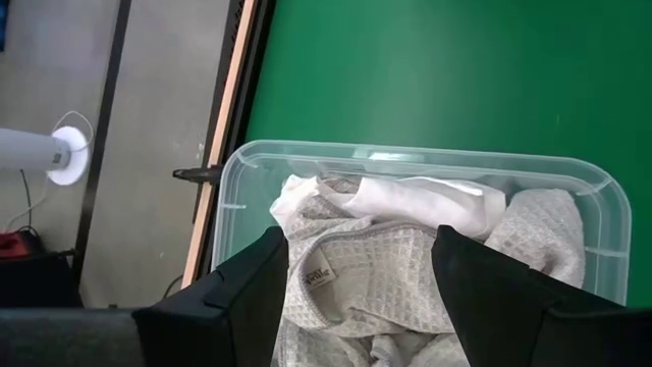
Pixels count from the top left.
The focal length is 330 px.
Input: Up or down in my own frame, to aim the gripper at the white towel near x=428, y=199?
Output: down
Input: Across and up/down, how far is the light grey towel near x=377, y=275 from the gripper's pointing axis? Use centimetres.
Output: 2.2 to the right; 7.7 down
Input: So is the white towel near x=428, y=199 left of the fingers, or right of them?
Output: right
